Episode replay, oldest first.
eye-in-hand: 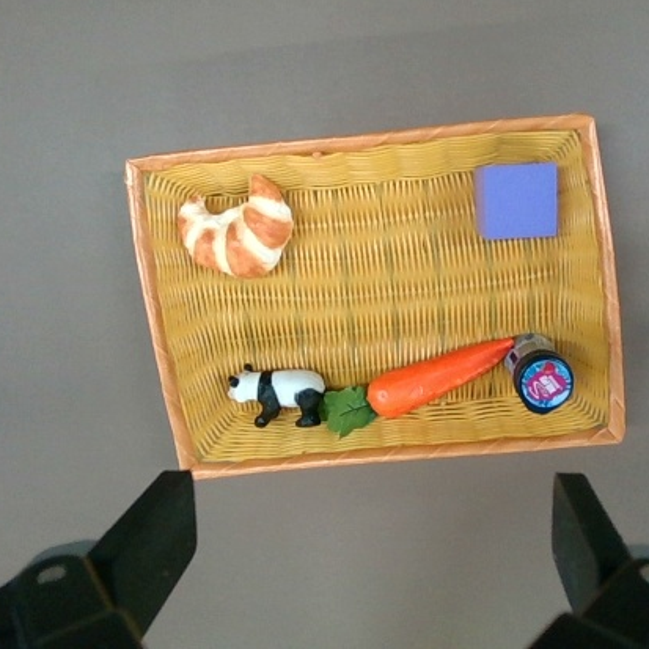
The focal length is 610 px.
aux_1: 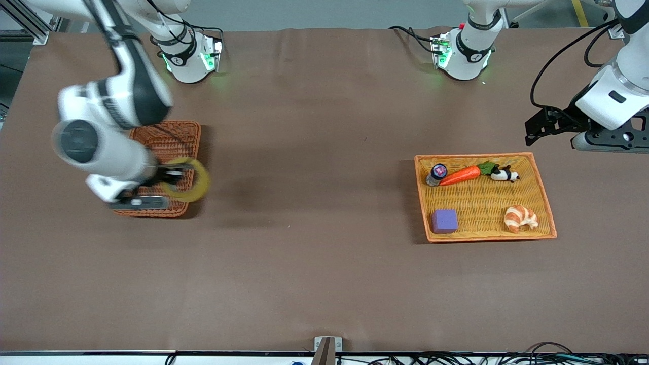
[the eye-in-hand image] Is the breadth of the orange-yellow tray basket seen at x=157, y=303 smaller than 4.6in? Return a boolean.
False

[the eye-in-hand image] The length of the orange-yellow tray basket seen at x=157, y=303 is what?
Roughly 15.6in

